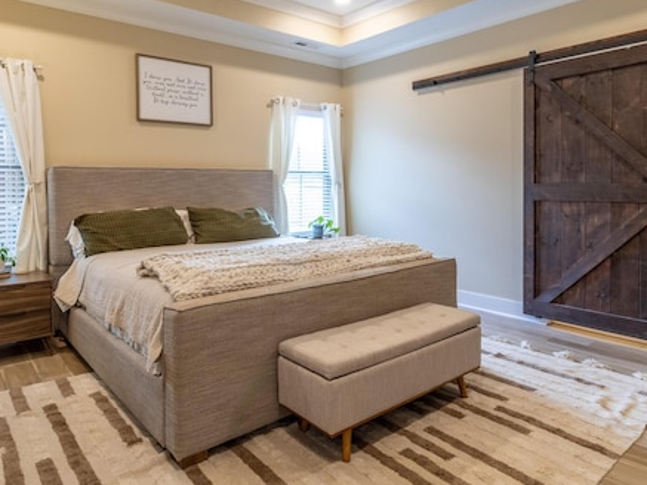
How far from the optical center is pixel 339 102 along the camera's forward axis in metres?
5.85

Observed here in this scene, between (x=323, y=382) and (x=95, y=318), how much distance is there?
169 cm

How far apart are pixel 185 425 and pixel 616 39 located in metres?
4.07

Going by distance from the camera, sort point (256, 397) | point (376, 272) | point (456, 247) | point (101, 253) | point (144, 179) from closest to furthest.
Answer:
point (256, 397) → point (376, 272) → point (101, 253) → point (144, 179) → point (456, 247)

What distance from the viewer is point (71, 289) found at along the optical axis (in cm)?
325

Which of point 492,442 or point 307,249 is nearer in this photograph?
point 492,442

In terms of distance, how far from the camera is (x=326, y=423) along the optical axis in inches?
80.1

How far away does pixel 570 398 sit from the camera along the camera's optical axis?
112 inches

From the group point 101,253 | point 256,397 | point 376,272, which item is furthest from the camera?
point 101,253

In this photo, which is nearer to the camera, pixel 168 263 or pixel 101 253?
pixel 168 263

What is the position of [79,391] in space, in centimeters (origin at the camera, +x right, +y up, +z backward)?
(-149, -90, -273)

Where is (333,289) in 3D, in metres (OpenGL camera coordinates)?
(0.05, -0.25, -2.50)

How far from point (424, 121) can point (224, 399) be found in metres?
3.85

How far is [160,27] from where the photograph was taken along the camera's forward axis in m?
4.17

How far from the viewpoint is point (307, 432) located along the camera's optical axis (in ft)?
7.75

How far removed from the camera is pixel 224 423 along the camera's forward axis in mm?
2112

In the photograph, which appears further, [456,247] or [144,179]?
[456,247]

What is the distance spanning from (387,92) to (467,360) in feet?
11.7

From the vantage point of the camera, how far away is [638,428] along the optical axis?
8.27 ft

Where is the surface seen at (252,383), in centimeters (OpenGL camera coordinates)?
(-34, -66, -219)

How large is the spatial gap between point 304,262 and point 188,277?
73cm

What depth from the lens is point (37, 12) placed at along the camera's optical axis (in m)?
3.49

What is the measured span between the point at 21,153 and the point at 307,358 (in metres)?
2.91
